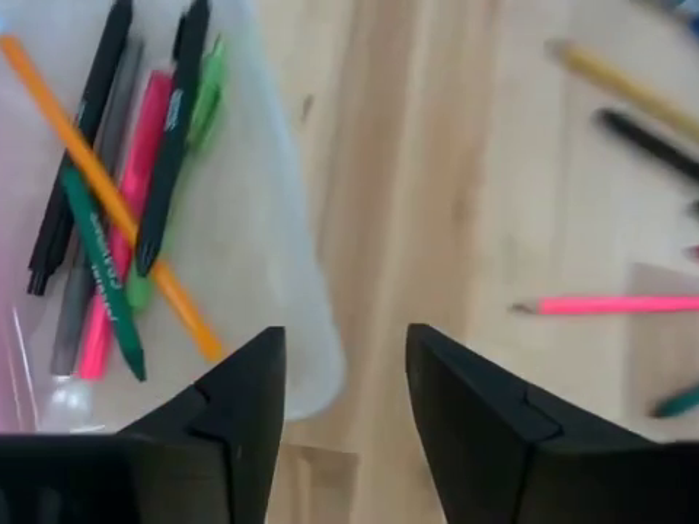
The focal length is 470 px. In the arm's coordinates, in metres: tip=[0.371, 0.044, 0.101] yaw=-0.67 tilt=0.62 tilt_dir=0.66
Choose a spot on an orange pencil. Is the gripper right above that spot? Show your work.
Orange pencil: at (99, 184)
Going straight down, the gripper lands at: (291, 367)
Offset right in the image ≈ -0.082 m
Offset up in the image ≈ 0.071 m
Image right, in the arm's axes = (cos(yaw), sin(yaw)) = (cos(-0.67), sin(-0.67)) = (0.784, -0.621)
Image up, in the arm's axes = (-sin(yaw), cos(yaw)) = (0.621, 0.784)
Move = offset right · image right + offset up · image up = -0.082 · (0.784, -0.621) + 0.071 · (0.621, 0.784) = (-0.020, 0.107) m
Goal = tip + move = (0.371, 0.044) + (-0.020, 0.107) = (0.351, 0.151) m
Length of the move = √((-0.020)² + 0.107²) = 0.109 m
Lined up (within 0.02 m)? 0.109 ≥ 0.02, so no
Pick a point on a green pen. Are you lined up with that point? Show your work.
Green pen: at (107, 277)
Going straight down, the gripper lands at: (291, 367)
Offset right in the image ≈ -0.076 m
Offset up in the image ≈ 0.033 m
Image right, in the arm's axes = (cos(yaw), sin(yaw)) = (cos(-0.67), sin(-0.67)) = (0.784, -0.621)
Image up, in the arm's axes = (-sin(yaw), cos(yaw)) = (0.621, 0.784)
Move = offset right · image right + offset up · image up = -0.076 · (0.784, -0.621) + 0.033 · (0.621, 0.784) = (-0.039, 0.073) m
Goal = tip + move = (0.371, 0.044) + (-0.039, 0.073) = (0.332, 0.117) m
Length of the move = √((-0.039)² + 0.073²) = 0.083 m
Lined up (within 0.02 m)? 0.083 ≥ 0.02, so no
